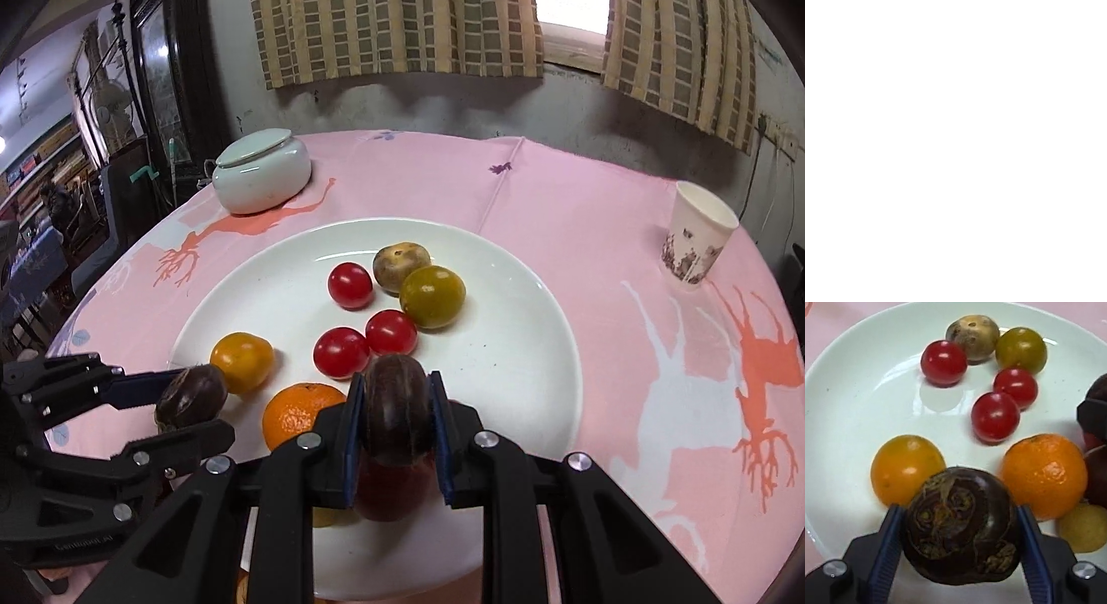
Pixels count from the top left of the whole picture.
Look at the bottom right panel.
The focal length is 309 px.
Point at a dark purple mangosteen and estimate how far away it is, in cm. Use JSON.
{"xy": [958, 530], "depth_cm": 9.9}
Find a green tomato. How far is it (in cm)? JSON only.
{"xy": [1019, 350], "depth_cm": 20.9}
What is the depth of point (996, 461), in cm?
18.8
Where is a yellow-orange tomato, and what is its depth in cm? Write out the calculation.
Pixel: (905, 468)
Endpoints: (875, 495), (929, 441)
Size in the image = sqrt((929 - 875)**2 + (495 - 441)**2) = 76 px
Physical size ~ 3.8 cm
Depth = focal length * physical size / size in the image = 309 * 3.8 / 76 = 15.5 cm
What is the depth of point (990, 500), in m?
0.104
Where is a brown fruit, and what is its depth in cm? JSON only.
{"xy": [971, 337], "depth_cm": 21.9}
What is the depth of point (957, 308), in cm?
24.7
